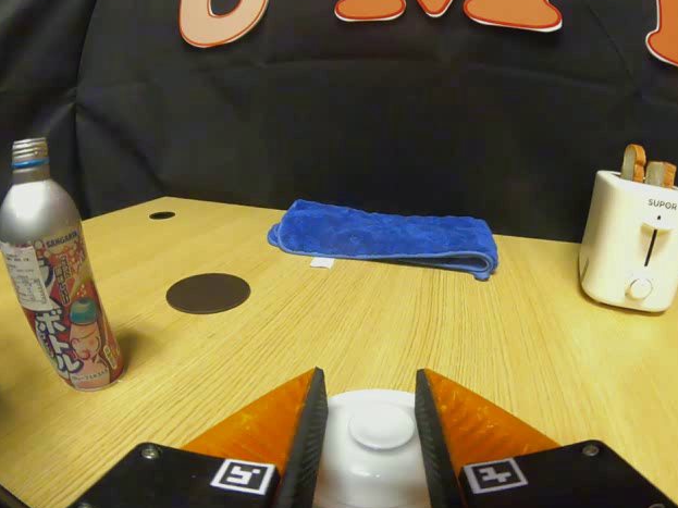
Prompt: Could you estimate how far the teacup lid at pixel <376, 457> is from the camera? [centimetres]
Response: 10.1

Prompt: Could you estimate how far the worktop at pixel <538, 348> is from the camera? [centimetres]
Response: 27.1

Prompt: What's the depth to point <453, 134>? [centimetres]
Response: 50.4

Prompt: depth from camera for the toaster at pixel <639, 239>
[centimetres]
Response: 26.6

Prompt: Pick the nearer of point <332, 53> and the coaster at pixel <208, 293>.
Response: coaster at pixel <208, 293>

